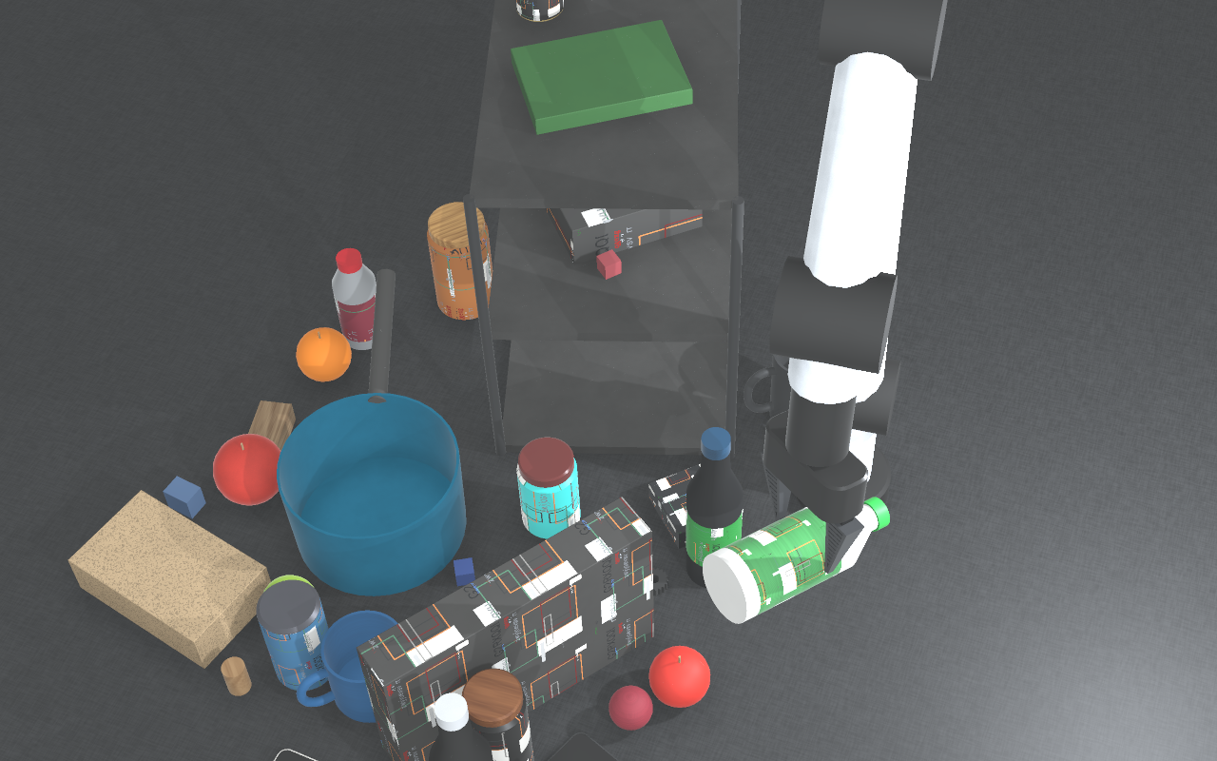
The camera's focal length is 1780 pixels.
Could you check if the bottle located at 712,503 is closer to the camera than 3 m? (Y/N)

Y

distance from camera to the box located at 517,627?

1.75 m

Compare the depth of the spot at 898,240 and the spot at 263,457. Which is farther?

The spot at 263,457

How far into the scene is the jar located at 456,261, counting from the camera?

2.15 m

